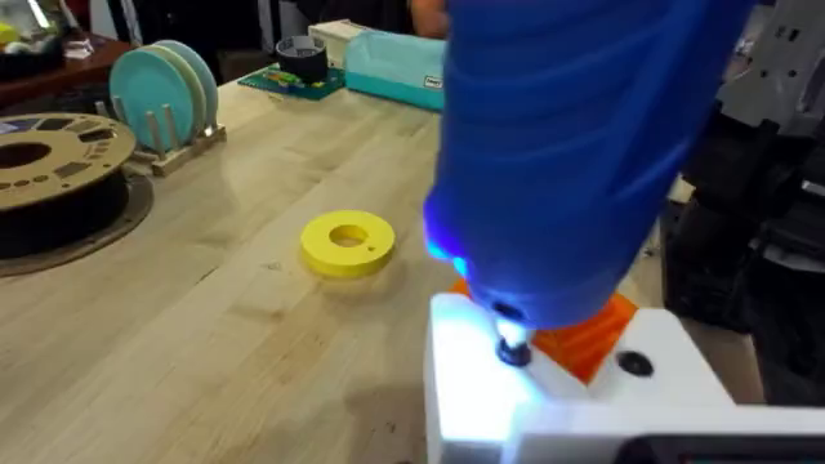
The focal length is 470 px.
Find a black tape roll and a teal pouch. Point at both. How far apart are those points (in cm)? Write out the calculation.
Black tape roll: pixel (302, 49), depth ≈ 81.4 cm
Teal pouch: pixel (393, 62), depth ≈ 77.7 cm
Gap in the image plane ≈ 16.4 cm
Depth gap = 81.4 - 77.7 = 3.7 cm
Distance = √(gap in the image plane² + depth gap²) = √(16.4² + 3.7²) = 16.8 cm
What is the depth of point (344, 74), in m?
0.87
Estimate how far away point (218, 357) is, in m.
0.35
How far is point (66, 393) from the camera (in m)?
0.32
